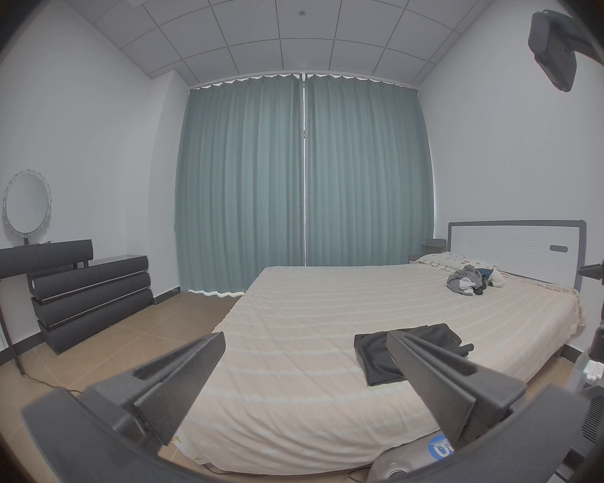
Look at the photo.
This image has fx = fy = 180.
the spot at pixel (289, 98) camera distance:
1.9 meters
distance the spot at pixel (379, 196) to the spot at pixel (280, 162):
1.2 meters
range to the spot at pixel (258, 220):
2.0 meters
